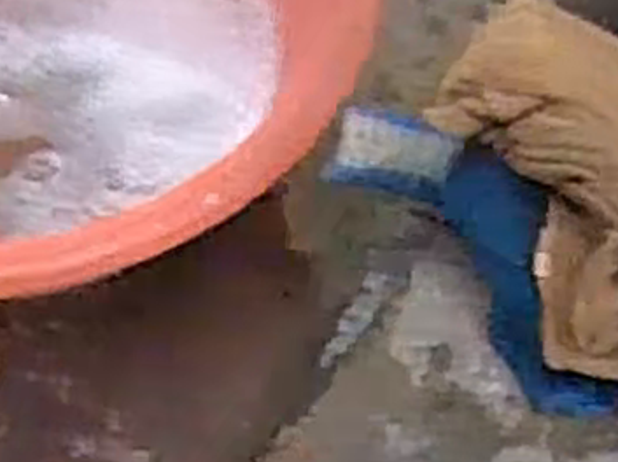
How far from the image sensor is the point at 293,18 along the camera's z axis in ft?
2.97

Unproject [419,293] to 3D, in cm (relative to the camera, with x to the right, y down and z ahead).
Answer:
(5.1, 2.9, 61.5)

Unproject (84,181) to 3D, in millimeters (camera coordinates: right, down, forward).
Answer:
(-128, -29, 737)

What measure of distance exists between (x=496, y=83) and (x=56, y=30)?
1.171 feet

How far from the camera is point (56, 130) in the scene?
0.76m

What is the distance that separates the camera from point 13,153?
74.6cm

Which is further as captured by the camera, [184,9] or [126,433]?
[184,9]

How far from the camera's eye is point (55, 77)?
781 millimetres

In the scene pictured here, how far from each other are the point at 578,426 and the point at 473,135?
0.14m

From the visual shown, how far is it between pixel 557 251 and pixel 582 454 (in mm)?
93

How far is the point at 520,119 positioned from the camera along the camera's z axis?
0.55 meters

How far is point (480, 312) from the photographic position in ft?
2.00

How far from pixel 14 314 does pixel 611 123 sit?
38.0cm

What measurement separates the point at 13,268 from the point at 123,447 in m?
0.14

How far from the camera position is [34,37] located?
80.2cm

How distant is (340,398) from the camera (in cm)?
58.1

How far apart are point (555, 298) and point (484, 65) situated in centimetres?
10.2

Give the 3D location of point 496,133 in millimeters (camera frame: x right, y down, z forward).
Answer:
(78, -41, 557)

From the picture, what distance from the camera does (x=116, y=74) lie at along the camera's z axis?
789mm
